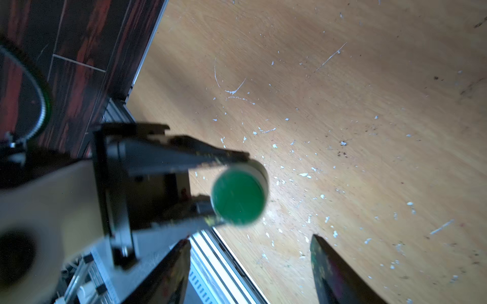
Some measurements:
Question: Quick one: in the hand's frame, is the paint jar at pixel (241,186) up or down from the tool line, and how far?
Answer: up 3.2cm

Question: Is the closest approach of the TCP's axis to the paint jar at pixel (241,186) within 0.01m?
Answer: no

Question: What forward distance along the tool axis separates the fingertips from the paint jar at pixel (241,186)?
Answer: roughly 0.9cm

